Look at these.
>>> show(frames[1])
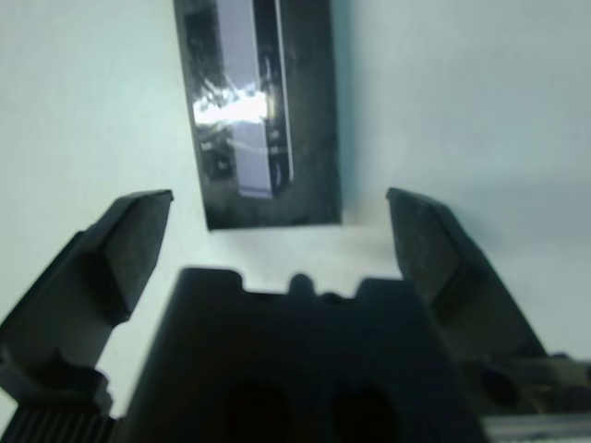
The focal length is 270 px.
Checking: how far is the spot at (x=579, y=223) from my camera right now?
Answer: 10.1cm
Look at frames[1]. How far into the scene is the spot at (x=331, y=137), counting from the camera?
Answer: 10.4cm
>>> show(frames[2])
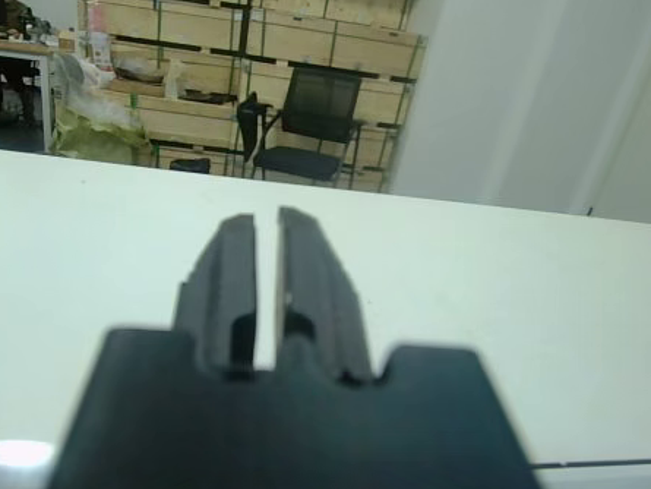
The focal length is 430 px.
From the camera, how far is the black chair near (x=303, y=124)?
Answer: 242.9cm
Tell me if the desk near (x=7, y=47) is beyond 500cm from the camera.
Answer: no
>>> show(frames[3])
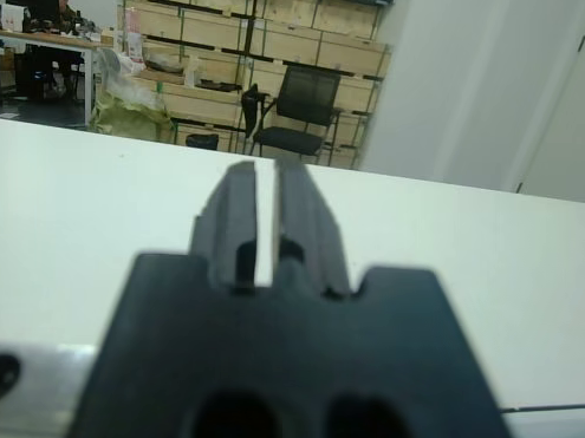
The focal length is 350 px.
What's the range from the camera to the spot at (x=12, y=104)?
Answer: 279.1cm
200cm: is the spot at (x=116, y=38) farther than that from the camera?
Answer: yes
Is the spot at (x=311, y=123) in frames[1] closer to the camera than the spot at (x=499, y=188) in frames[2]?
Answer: yes
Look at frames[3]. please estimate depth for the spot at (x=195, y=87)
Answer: 249.1cm
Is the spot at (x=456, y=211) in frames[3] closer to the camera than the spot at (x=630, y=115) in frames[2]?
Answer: yes
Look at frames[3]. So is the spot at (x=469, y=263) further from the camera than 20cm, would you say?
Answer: yes
